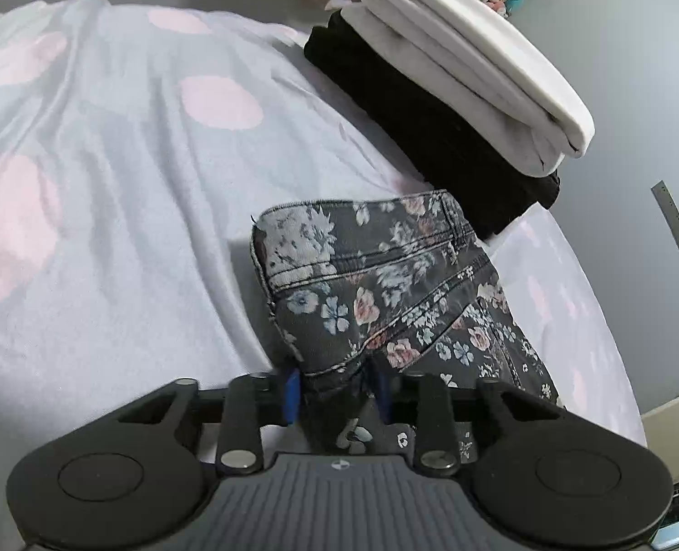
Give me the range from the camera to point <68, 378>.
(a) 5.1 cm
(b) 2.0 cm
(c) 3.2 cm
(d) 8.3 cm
d
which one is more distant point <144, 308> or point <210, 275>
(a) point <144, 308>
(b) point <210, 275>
b
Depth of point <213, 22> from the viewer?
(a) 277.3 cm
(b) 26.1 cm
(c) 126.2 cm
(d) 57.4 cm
b
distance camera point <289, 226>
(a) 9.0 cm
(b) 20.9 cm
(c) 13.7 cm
c
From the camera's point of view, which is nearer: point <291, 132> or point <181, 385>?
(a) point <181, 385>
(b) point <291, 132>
a
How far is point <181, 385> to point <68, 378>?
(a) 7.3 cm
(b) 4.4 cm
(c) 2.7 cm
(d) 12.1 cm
b
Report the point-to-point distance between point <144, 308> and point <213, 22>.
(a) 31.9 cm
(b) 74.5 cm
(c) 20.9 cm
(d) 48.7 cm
a
